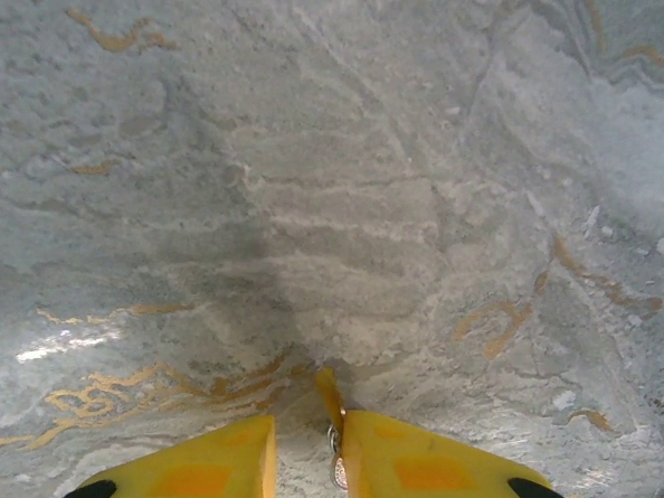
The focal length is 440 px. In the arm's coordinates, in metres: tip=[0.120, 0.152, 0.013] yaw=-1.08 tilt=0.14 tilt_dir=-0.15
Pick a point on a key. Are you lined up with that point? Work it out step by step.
Key: pixel (338, 457)
Spot straight below the gripper: (310, 420)
Gap right in the picture ≈ 0.006 m
Gap up in the picture ≈ -0.011 m
Picture right, in the arm's axes = (cos(yaw), sin(yaw)) = (cos(-1.08), sin(-1.08)) = (0.471, -0.882)
Picture up, in the arm's axes = (-sin(yaw), cos(yaw)) = (0.882, 0.471)
Move = gap right * picture right + gap up * picture up = 0.006 * (0.471, -0.882) + (-0.011) * (0.882, 0.471) = (-0.007, -0.010) m
Target = tip + move = (0.120, 0.152) + (-0.007, -0.010) = (0.113, 0.142) m
Length of the move = sqrt((-0.007)^2 + (-0.010)^2) = 0.012 m
Lined up (within 0.02 m)? 0.012 < 0.02, so yes
